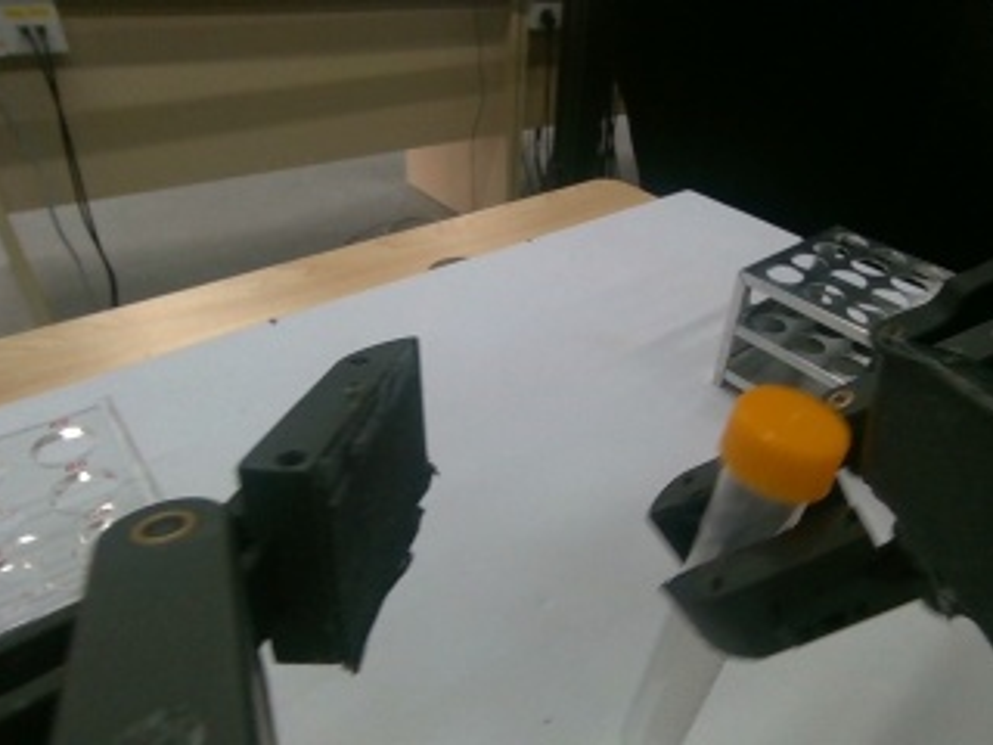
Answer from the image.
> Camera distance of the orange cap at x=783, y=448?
Estimated at 4.4in.
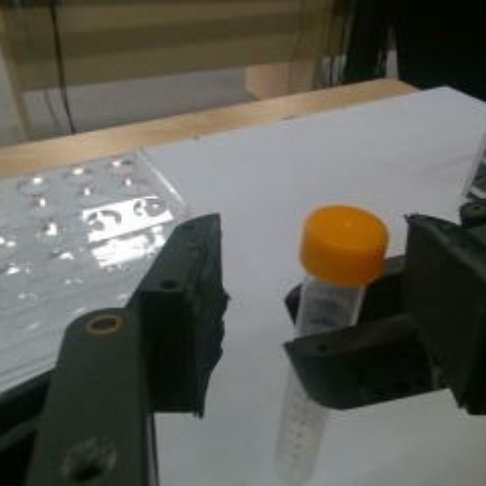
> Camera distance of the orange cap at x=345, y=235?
Estimated at 4.3in.
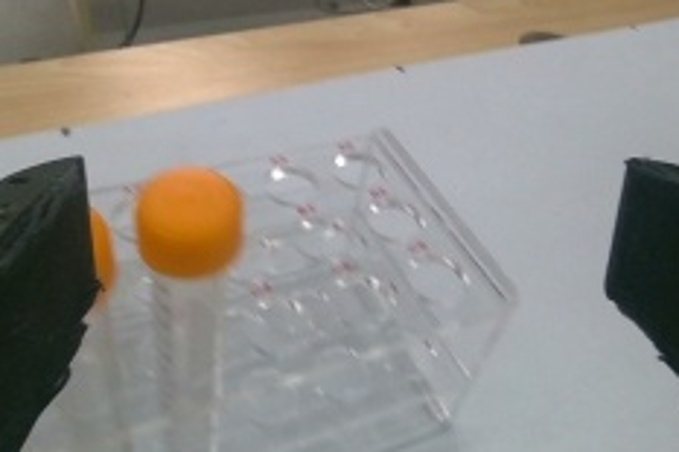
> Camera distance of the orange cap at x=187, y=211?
Estimated at 4.7in.
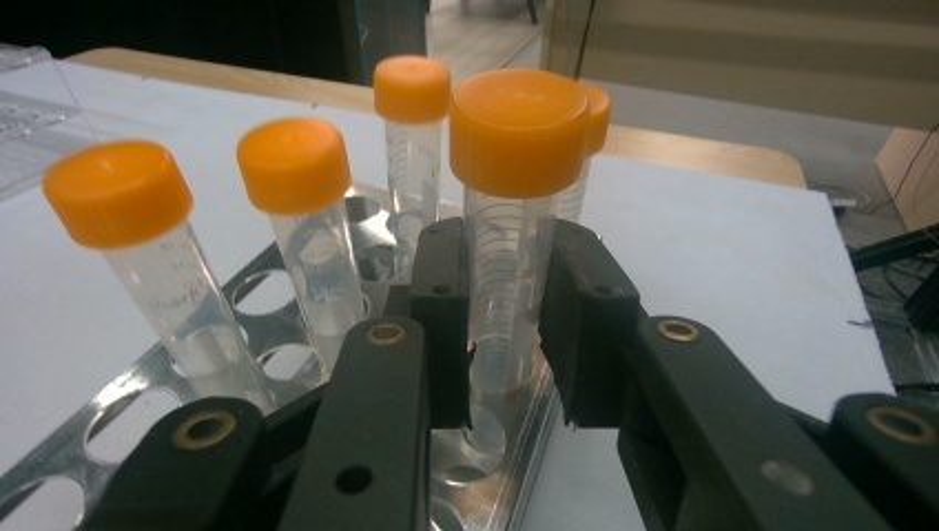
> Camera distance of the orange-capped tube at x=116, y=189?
Estimated at 3.2in.
